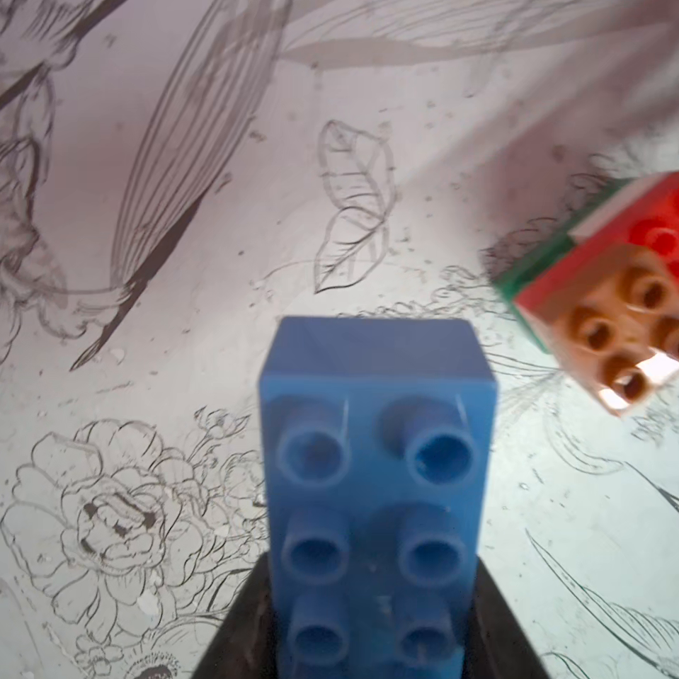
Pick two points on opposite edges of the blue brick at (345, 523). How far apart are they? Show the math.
Physical size ~ 3.0 cm
Edges: (268, 523), (479, 524)
Apparent size = sqrt((479 - 268)**2 + (524 - 523)**2) = 211 px
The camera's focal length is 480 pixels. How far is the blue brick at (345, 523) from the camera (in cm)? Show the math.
Distance from the camera = focal length * physical size / apparent size = 480 * 3.0 / 211 = 6.8 cm
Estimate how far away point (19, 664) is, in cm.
24.8
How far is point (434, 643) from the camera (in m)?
0.073
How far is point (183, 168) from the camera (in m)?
0.199
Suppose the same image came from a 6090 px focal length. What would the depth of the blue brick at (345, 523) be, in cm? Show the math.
Distance from the camera = focal length * physical size / apparent size = 6090 * 3.0 / 211 = 86.6 cm
